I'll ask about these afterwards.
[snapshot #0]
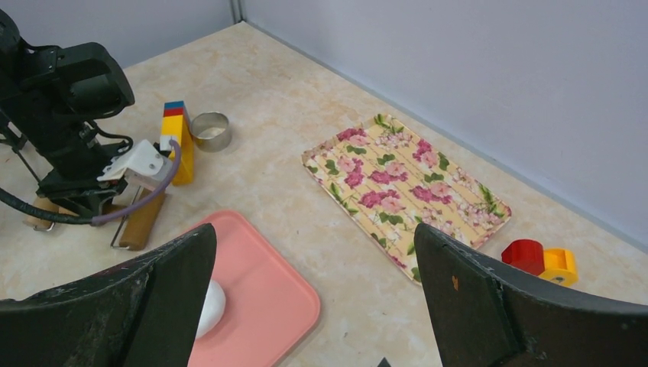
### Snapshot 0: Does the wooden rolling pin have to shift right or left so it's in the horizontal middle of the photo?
right

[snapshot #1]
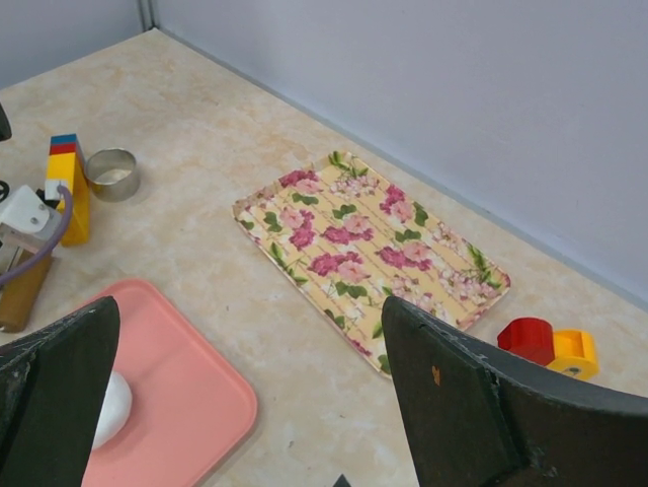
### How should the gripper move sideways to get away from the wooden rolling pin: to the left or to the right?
right

